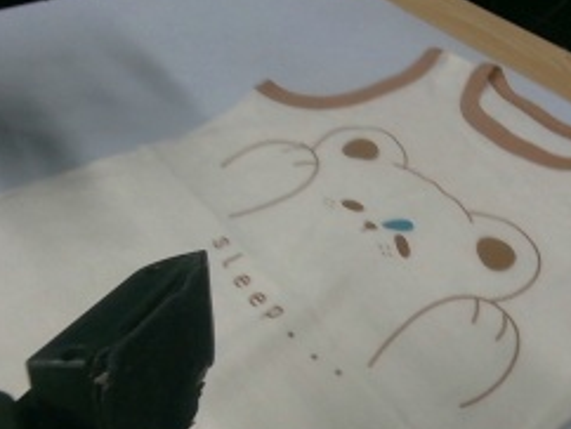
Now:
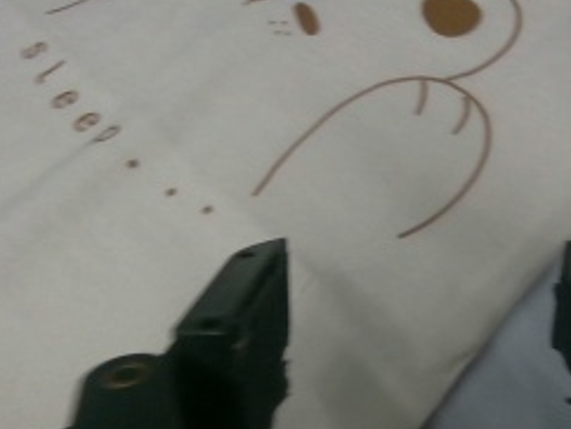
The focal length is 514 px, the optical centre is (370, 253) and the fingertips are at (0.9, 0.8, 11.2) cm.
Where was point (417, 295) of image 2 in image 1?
out of view
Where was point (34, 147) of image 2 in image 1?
[224, 313]
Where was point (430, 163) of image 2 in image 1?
[481, 358]
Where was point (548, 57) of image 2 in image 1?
[557, 294]
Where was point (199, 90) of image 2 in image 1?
[332, 288]
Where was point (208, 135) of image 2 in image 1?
[339, 320]
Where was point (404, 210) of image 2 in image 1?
[464, 389]
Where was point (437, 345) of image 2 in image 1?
out of view
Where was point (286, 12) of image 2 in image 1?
[389, 240]
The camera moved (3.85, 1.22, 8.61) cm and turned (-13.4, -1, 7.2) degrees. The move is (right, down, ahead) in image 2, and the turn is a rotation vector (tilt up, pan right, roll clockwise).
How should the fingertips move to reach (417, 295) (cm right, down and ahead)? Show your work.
Match in image 1: out of view, so can't triangulate
Depth ≈ 12.7 cm
Right of the camera = (x - centre x) * depth / focal length = (417 - 370) * 12.7 / 514 = 1.2 cm
Down from the camera = (y - centre y) * depth / focal length = (295 - 253) * 12.7 / 514 = 1.0 cm
Offset = (right, down, depth) - fingertips = (1.2, 1.0, 12.7) - (0.9, 0.8, 11.2) = (0.3, 0.2, 1.5) cm
Would the fingertips close on that exact spot? maybe
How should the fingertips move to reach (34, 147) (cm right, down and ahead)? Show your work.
Match in image 1: (224, 313)
Lens distortion: small
Without the rotation = (224, 313) rotated by (13.4, 1, -7.2) degrees = (235, 210)
Disparity in x = 235 - 34 = 201 px
Pixels from centre = 235 - 370 = -135 px
Depth = (focal length * move right - pixels from centre * move ahead) / disparity = (514 * 3.85 - (-135) * 8.61) / 201 = (1978.9 - (-1162.35)) / 201 = 3141.25 / 201 = 15.6 cm
Right of the camera = (x - centre x) * depth / focal length = (34 - 370) * 15.6 / 514 = -10.2 cm
Down from the camera = (y - centre y) * depth / focal length = (147 - 253) * 15.6 / 514 = -3.2 cm
Offset = (right, down, depth) - fingertips = (-10.2, -3.2, 15.6) - (0.9, 0.8, 11.2) = (-11.1, -4.0, 4.4) cm
Would the fingertips close on that exact spot? no
